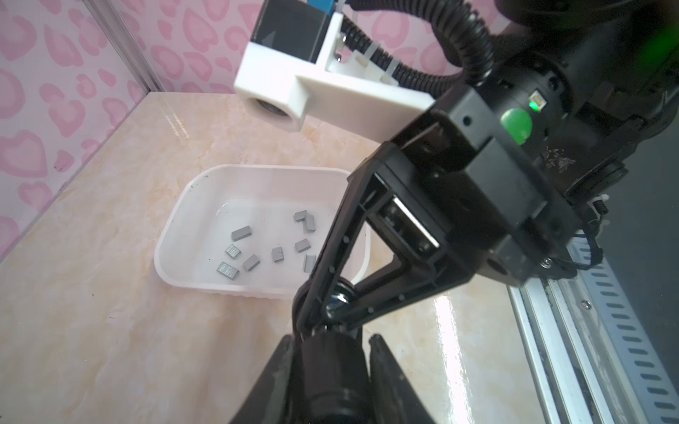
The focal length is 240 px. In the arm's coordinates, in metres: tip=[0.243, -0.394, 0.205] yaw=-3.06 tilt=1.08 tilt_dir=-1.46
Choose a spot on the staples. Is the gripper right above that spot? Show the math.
Staples: at (277, 253)
Where the gripper would land: (338, 376)
Gap right in the picture: about -0.080 m
Gap up in the picture: about 0.132 m
Picture right, in the arm's axes = (cos(yaw), sin(yaw)) = (cos(-3.06), sin(-3.06)) = (-0.997, -0.082)
Picture up, in the arm's axes = (-sin(yaw), cos(yaw)) = (0.082, -0.997)
Move = gap right * picture right + gap up * picture up = -0.080 * (-0.997, -0.082) + 0.132 * (0.082, -0.997) = (0.091, -0.125) m
Goal = tip + move = (0.243, -0.394) + (0.091, -0.125) = (0.334, -0.519) m
Distance to move = sqrt(0.091^2 + (-0.125)^2) = 0.155 m
Lined up (within 0.02 m)? 0.155 >= 0.02, so no
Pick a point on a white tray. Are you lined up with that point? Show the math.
White tray: at (264, 168)
Where the gripper would land: (338, 376)
Gap right in the picture: about -0.094 m
Gap up in the picture: about 0.225 m
Picture right, in the arm's axes = (cos(yaw), sin(yaw)) = (cos(-3.06), sin(-3.06)) = (-0.997, -0.082)
Picture up, in the arm's axes = (-sin(yaw), cos(yaw)) = (0.082, -0.997)
Move = gap right * picture right + gap up * picture up = -0.094 * (-0.997, -0.082) + 0.225 * (0.082, -0.997) = (0.112, -0.217) m
Goal = tip + move = (0.243, -0.394) + (0.112, -0.217) = (0.355, -0.611) m
Distance to move = sqrt(0.112^2 + (-0.217)^2) = 0.244 m
Lined up (within 0.02 m)? 0.244 >= 0.02, so no
